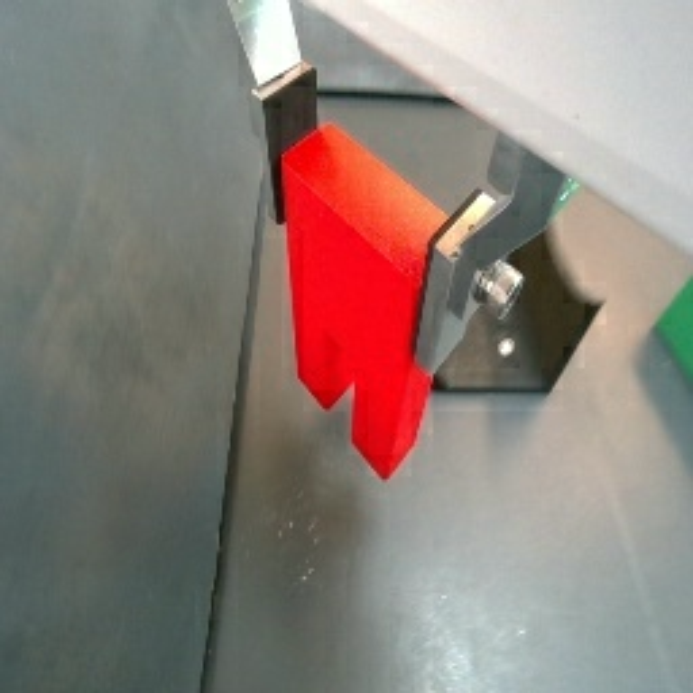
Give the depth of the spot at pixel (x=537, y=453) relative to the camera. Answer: I'd estimate 0.284 m.
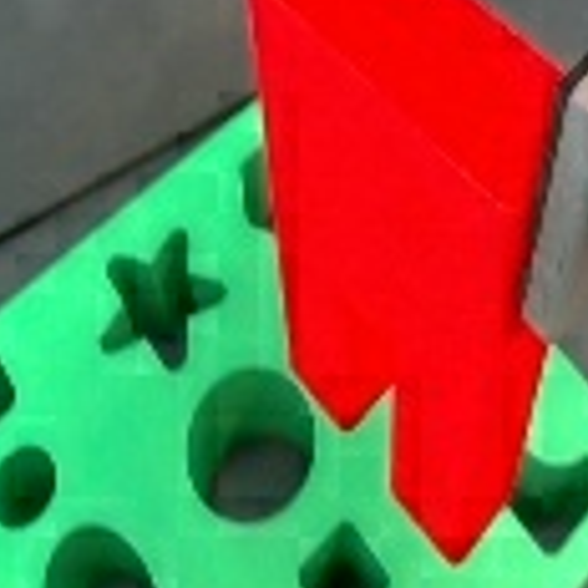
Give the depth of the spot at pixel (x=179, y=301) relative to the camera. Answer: I'd estimate 0.397 m.
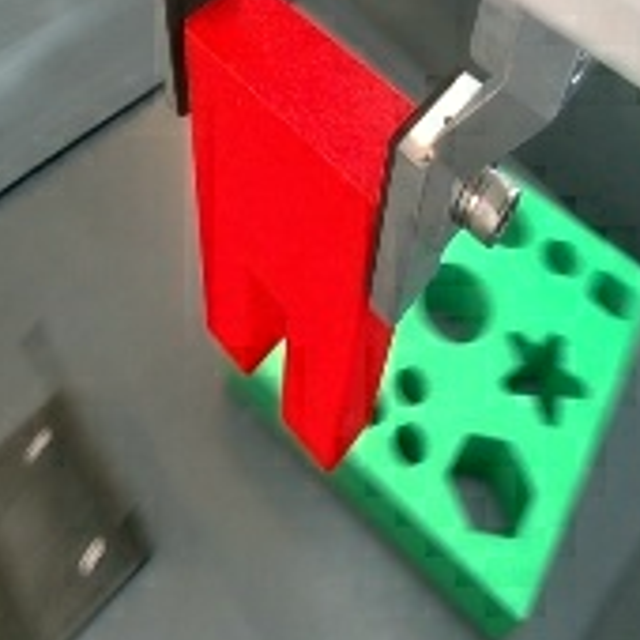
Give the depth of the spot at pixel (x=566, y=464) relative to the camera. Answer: I'd estimate 0.391 m.
